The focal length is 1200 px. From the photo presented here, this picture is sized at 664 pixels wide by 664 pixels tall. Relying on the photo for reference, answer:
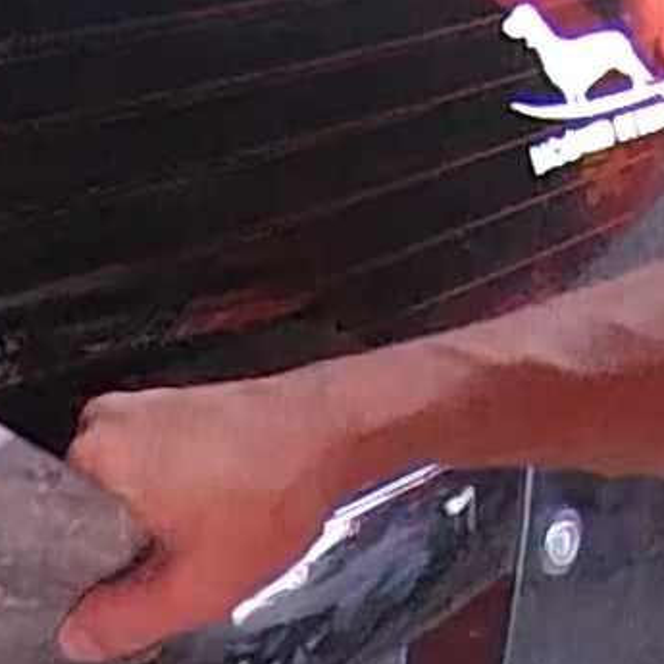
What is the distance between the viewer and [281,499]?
376mm

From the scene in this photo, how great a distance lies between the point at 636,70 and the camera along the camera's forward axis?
0.688m

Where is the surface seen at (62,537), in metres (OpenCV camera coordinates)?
(-0.085, 0.065, 0.372)

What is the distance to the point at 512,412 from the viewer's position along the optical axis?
391mm

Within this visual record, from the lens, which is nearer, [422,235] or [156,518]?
[156,518]

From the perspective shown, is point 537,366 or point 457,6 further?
point 457,6

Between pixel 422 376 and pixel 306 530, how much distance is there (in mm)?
62

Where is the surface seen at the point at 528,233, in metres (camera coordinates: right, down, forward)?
(0.097, -0.048, 0.607)

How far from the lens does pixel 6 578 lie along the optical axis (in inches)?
14.71

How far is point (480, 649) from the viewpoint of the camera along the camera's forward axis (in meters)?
0.601

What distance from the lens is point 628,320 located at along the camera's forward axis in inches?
16.21

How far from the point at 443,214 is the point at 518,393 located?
0.196m

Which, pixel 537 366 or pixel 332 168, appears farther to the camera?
pixel 332 168

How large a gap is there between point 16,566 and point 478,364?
16.2 cm

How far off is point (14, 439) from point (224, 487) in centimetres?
6.9

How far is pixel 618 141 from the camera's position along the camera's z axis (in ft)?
2.177

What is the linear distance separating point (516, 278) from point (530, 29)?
129 millimetres

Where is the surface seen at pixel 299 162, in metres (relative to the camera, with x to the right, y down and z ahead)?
(-0.015, -0.075, 0.537)

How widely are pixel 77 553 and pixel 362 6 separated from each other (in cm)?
31.1

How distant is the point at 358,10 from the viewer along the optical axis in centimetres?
57.2

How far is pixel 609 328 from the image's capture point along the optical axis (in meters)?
0.406
